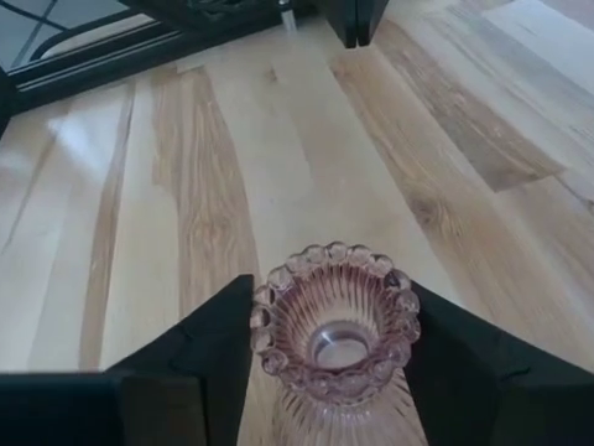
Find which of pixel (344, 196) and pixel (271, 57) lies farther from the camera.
Looks like pixel (271, 57).
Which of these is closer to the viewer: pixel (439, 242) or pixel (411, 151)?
I'd say pixel (439, 242).
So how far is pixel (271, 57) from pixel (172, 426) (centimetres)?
Looks like 36.0 centimetres.
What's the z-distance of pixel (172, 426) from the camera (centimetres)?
Maybe 4.9 centimetres.
